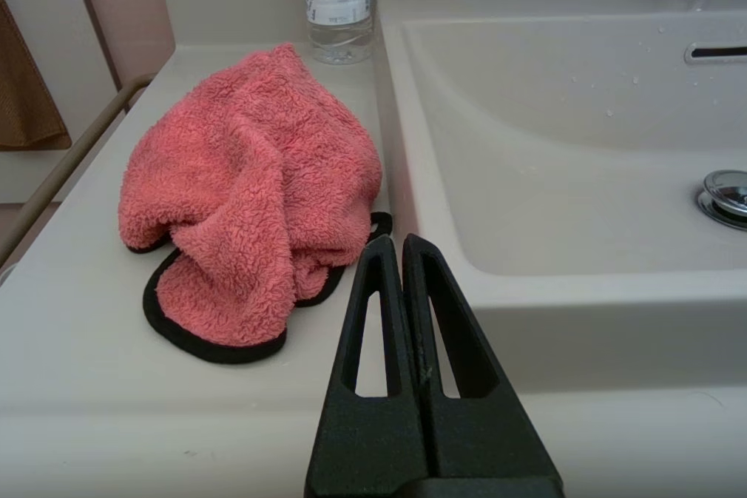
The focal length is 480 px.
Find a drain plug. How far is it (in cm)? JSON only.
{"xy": [744, 200], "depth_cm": 39.6}
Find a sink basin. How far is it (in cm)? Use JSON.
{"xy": [563, 123], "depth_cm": 46.3}
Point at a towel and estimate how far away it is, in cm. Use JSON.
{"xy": [251, 182], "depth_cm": 21.3}
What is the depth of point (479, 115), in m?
0.461
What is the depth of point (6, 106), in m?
0.553
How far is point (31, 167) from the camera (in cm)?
67.1
